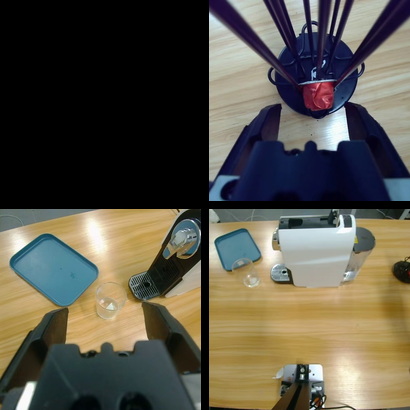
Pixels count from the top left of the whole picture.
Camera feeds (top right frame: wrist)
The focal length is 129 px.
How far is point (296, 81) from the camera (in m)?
0.169
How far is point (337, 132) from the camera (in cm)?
18.2
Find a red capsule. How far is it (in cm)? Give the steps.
Position in the image: (318, 96)
Edge pixels: (317, 81), (320, 110)
Span in the image = sqrt((320 - 317)^2 + (110 - 81)^2) = 29 px
Physical span: about 2.8 cm
Depth = focal length * physical span / span in the image = 129 * 2.8 / 29 = 12.5 cm
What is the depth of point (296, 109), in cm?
17.6
